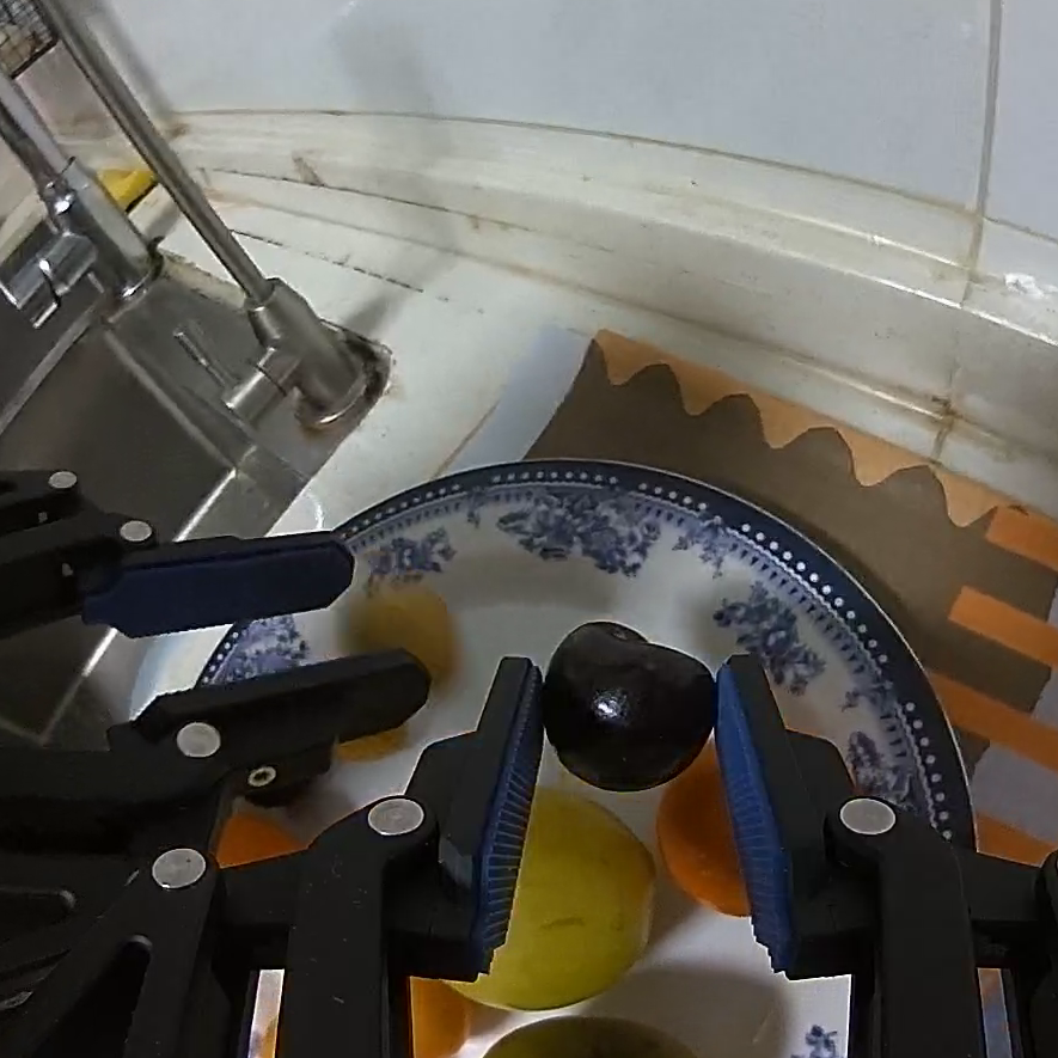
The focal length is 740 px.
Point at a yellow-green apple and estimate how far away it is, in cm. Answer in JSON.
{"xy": [576, 901], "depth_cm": 11.7}
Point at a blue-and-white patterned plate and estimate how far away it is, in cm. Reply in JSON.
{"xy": [570, 519], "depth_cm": 19.9}
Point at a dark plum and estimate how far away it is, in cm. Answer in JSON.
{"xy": [627, 707], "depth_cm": 11.5}
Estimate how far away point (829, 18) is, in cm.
13.9
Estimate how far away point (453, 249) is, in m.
0.29
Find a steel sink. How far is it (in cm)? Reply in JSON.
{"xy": [80, 399], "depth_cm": 36.9}
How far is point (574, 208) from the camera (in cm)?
23.3
